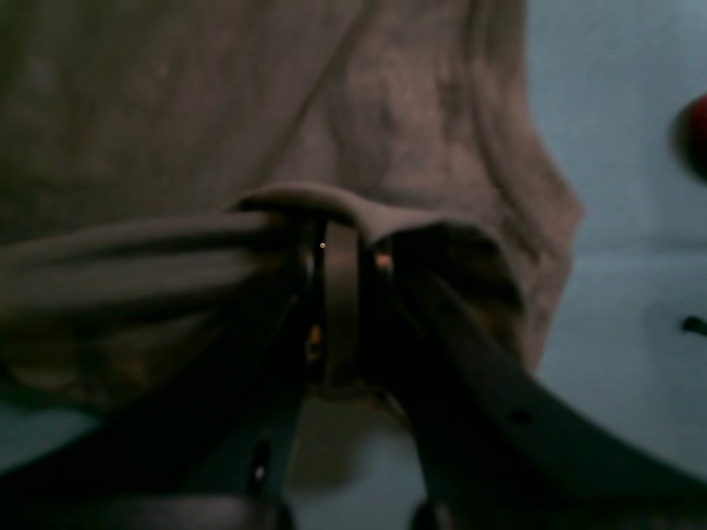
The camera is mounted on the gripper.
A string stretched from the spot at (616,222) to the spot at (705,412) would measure 95 mm.
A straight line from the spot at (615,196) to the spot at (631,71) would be 65 mm long.
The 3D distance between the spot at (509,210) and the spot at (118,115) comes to 184 mm.
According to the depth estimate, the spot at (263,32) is 195 mm from the camera.
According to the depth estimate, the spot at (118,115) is 187 mm from the camera.
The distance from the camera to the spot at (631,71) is 199 mm.
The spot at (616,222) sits 191 mm from the camera.
